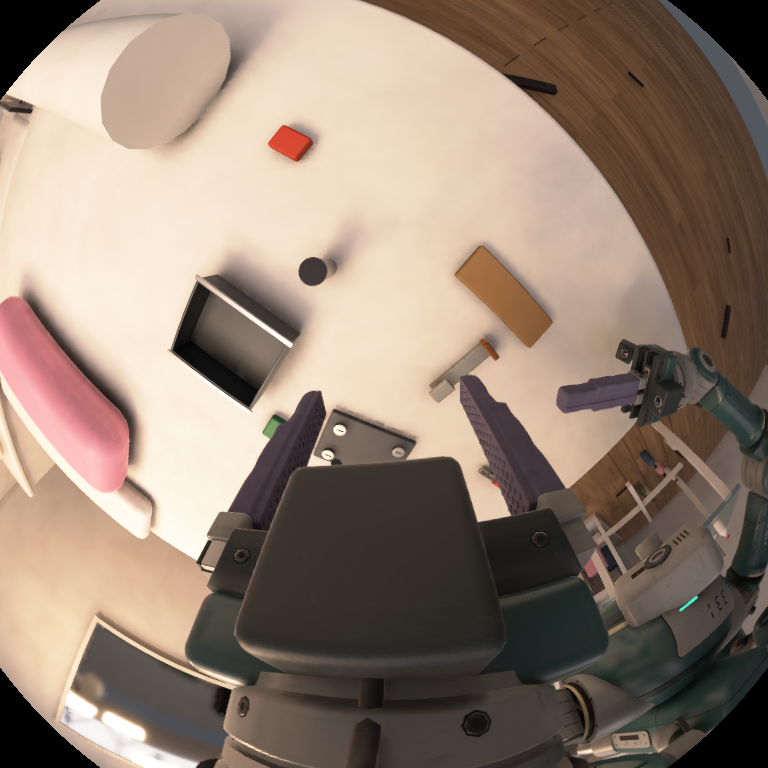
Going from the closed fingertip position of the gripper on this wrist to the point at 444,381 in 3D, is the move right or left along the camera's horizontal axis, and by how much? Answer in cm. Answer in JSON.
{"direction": "right", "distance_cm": 7.1}

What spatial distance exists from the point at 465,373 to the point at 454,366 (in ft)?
0.060

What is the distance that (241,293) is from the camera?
0.314m

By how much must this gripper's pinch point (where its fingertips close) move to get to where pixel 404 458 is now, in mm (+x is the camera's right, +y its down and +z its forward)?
(26, 104, 249)

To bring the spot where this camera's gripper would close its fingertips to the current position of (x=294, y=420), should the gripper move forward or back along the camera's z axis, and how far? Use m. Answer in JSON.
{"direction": "back", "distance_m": 0.035}

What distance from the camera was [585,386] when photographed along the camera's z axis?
8.70 inches

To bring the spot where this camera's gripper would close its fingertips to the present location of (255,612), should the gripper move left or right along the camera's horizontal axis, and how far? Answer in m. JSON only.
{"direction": "left", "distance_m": 0.019}

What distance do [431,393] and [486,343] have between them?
93 millimetres

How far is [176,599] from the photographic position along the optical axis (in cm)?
138.3

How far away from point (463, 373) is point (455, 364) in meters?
0.016

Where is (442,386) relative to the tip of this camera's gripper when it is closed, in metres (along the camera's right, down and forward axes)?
(0.069, -0.004, 0.186)

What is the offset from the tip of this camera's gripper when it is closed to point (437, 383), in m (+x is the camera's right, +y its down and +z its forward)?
(0.065, -0.008, 0.198)

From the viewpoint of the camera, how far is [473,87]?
20.3cm

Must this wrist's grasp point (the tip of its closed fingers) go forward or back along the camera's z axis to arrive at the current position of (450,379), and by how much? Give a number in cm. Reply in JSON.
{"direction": "forward", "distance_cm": 19.5}

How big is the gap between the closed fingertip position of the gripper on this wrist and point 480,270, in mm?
217

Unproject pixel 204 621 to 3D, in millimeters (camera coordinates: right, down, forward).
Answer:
(-36, 47, 35)

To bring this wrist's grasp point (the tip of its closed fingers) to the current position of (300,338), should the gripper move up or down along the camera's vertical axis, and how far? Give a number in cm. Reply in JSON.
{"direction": "up", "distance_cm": 6.4}

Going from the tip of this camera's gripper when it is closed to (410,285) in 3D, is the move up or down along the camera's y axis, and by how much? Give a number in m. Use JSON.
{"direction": "up", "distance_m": 0.122}

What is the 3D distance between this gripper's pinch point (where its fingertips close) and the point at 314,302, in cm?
21.1

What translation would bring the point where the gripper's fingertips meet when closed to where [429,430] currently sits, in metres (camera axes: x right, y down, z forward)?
(0.061, 0.060, 0.239)
